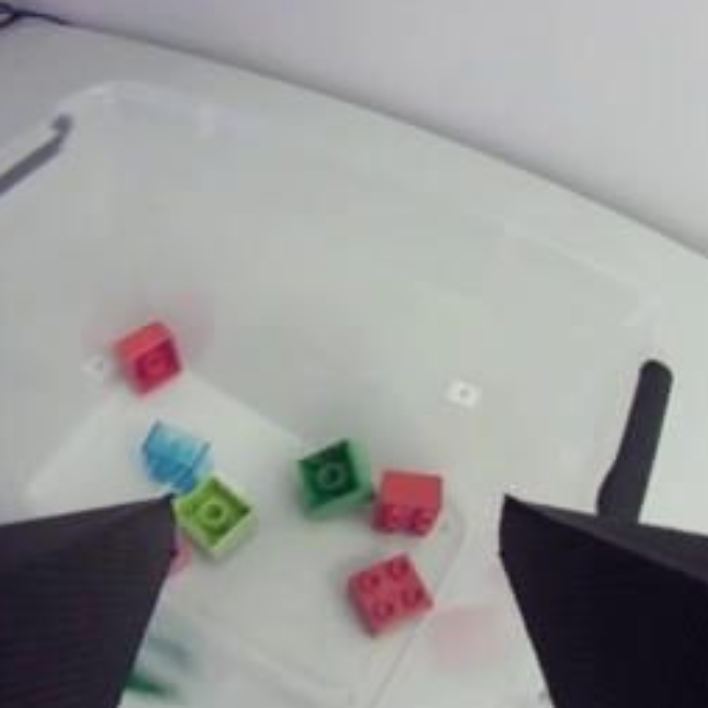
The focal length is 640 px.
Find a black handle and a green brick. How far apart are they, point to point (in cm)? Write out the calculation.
Black handle: at (628, 478), depth ≈ 16.1 cm
Green brick: at (335, 478), depth ≈ 32.8 cm
Gap across the image ≈ 8.9 cm
Depth gap = 32.8 − 16.1 = 16.7 cm
Distance = √(gap across the image² + depth gap²) = √(8.9² + 16.7²) = 18.9 cm
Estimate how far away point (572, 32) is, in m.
0.45
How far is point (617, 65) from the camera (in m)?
0.45
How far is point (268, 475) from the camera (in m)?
0.35
